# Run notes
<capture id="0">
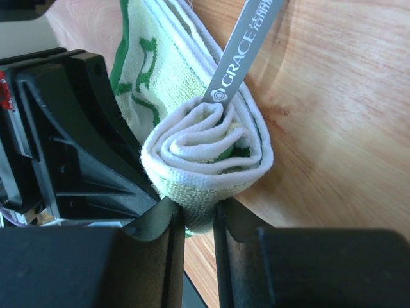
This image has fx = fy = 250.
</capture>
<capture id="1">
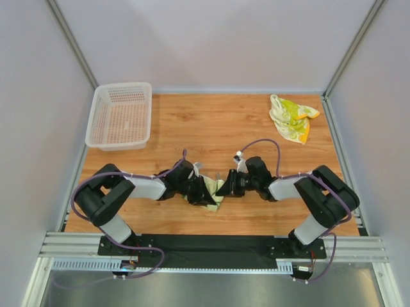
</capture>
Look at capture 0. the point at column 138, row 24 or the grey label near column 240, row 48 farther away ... The point at column 138, row 24.
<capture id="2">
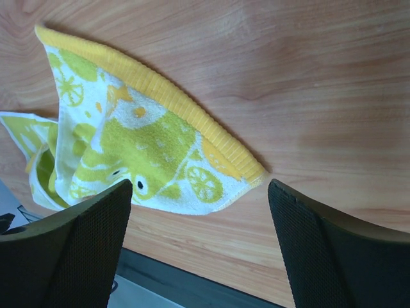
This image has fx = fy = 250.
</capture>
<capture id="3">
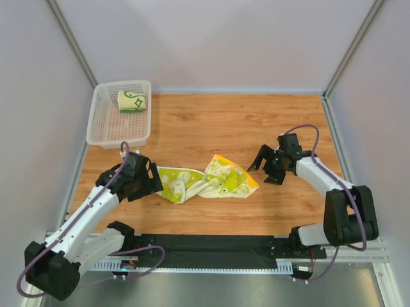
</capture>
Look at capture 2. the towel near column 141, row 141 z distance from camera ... 21.0 cm.
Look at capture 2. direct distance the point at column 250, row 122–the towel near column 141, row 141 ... 9.5 cm.
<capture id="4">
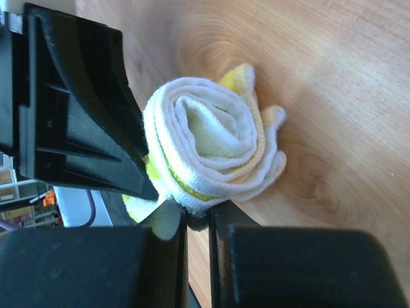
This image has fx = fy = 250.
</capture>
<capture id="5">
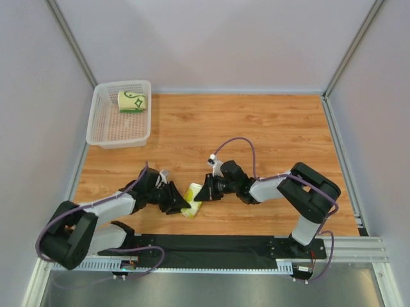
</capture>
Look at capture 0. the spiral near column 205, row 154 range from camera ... 10.1 cm.
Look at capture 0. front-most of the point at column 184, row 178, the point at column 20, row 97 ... The point at column 184, row 178.
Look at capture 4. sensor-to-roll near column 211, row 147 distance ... 10.8 cm.
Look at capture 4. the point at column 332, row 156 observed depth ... 11.0 cm.
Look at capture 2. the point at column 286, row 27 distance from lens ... 12.4 cm.
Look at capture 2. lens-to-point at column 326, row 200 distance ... 16.8 cm.
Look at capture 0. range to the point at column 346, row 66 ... 8.3 cm.
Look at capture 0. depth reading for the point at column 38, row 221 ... 16.3 cm.
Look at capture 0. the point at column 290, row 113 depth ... 10.6 cm.
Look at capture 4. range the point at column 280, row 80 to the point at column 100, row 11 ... 28.1 cm.
